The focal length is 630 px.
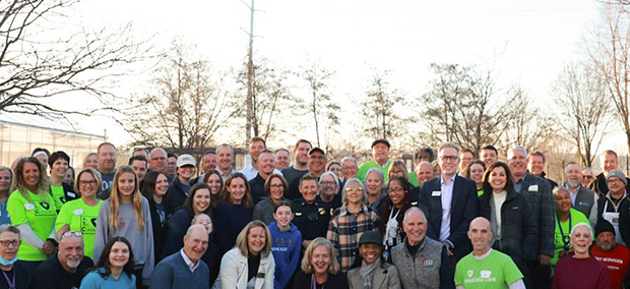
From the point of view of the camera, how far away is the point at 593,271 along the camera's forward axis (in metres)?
5.48

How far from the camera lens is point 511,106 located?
76.7ft

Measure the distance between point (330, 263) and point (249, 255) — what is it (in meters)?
0.83

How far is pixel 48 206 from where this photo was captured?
6250 millimetres

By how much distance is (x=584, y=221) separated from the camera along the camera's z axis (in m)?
6.65

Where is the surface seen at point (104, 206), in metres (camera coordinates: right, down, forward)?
(-1.97, 0.58, 5.99)

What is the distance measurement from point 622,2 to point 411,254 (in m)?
9.45

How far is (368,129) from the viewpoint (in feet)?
84.2

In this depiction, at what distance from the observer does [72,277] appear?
5.48m

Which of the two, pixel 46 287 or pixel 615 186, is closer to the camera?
pixel 46 287

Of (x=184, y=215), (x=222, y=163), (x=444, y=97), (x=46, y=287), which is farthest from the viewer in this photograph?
(x=444, y=97)

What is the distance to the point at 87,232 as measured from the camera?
5977mm

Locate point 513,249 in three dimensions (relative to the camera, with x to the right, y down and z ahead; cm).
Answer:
(202, 106, 624)

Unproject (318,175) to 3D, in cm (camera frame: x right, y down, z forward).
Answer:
(5, 42, 845)

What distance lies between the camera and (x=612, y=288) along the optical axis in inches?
243

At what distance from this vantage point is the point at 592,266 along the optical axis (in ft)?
18.1

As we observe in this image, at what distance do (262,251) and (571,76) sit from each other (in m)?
20.9

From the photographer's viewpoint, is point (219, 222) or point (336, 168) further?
point (336, 168)

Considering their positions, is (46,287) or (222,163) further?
(222,163)

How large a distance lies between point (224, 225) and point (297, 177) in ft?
5.44

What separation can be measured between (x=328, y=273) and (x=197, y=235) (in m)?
1.28

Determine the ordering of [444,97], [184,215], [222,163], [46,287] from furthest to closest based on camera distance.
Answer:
1. [444,97]
2. [222,163]
3. [184,215]
4. [46,287]

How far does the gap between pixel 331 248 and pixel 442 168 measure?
1427mm
